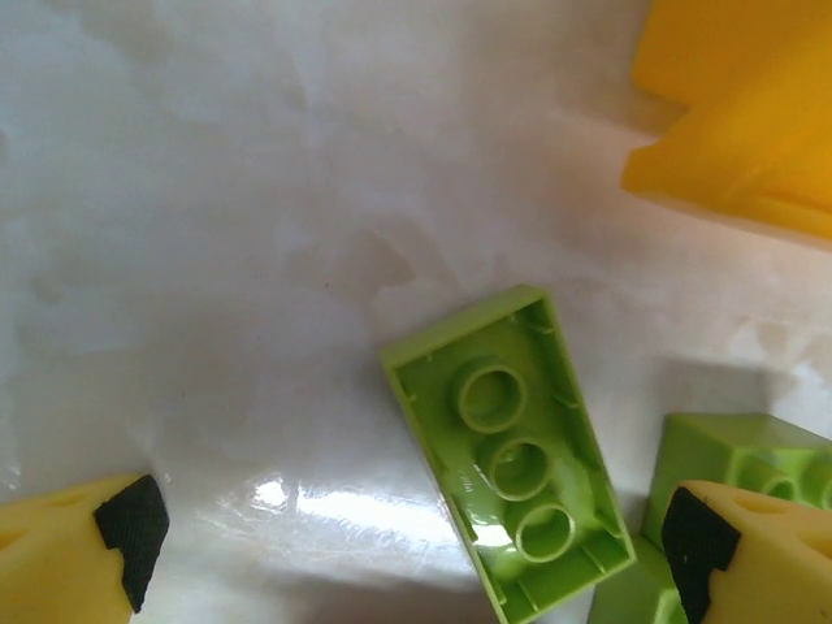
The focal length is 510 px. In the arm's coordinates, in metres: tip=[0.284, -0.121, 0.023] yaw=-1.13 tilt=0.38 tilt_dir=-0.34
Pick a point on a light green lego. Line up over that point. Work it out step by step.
Light green lego: pixel (484, 384)
Where the gripper would land: (395, 471)
Error right in the image ≈ 0.016 m
Error up in the image ≈ 0.019 m
Image right, in the arm's axes = (cos(yaw), sin(yaw)) = (cos(-1.13), sin(-1.13)) = (0.427, -0.904)
Image up, in the arm's axes = (-sin(yaw), cos(yaw)) = (0.904, 0.427)
Move = error right · image right + error up · image up = 0.016 · (0.427, -0.904) + 0.019 · (0.904, 0.427) = (0.024, -0.006) m
New position = tip + move = (0.284, -0.121) + (0.024, -0.006) = (0.308, -0.127) m
Distance to move = √(0.024² + (-0.006)²) = 0.025 m
Already lined up (within 0.02 m)? 0.025 ≥ 0.02, so no
